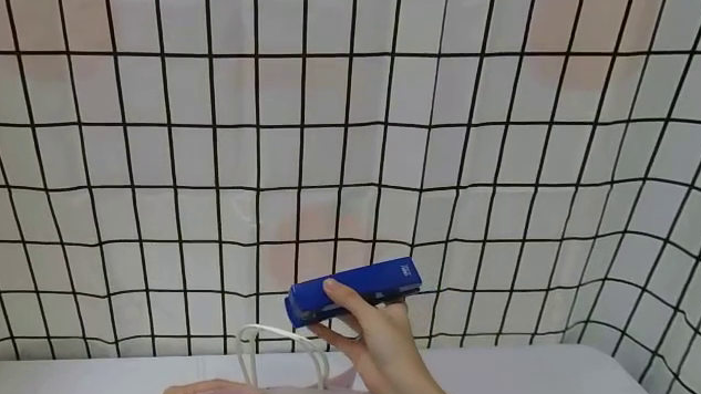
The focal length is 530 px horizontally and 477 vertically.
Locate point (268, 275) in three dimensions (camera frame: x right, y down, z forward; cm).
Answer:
(-11.0, 11.7, 70.3)

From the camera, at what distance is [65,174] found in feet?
1.99

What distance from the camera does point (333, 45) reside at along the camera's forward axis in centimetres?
60.7

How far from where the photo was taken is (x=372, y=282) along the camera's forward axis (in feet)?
1.56

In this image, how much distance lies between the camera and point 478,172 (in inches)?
27.35

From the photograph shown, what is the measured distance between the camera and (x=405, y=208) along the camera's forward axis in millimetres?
697

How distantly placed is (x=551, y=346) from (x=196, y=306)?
0.53m

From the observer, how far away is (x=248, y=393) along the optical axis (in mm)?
414

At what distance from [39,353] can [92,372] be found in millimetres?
107

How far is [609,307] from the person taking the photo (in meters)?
0.84

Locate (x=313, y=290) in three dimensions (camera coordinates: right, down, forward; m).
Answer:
(-0.033, 0.094, 0.478)

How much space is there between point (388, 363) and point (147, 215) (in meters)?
0.40

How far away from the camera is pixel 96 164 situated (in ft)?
2.01

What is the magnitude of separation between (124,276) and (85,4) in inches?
14.38

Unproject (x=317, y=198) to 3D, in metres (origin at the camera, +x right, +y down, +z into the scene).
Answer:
(-0.042, 0.003, 0.680)

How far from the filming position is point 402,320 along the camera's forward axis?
1.415ft
